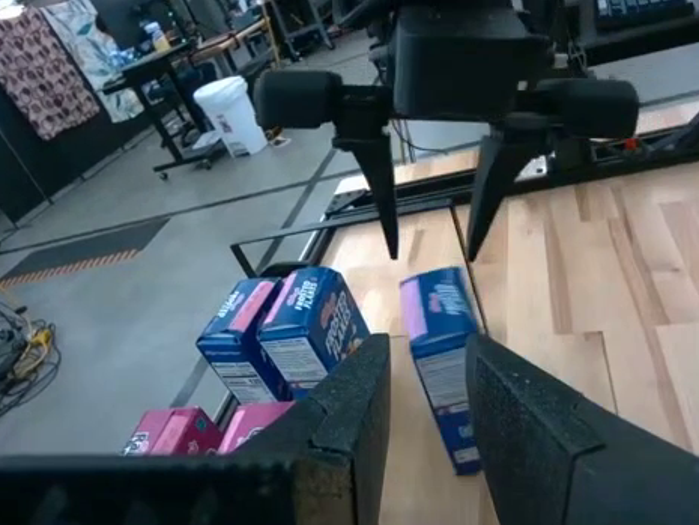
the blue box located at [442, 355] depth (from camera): 0.27 m.
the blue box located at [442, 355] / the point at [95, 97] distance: 6.57 m.
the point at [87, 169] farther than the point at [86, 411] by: 3.51 m.
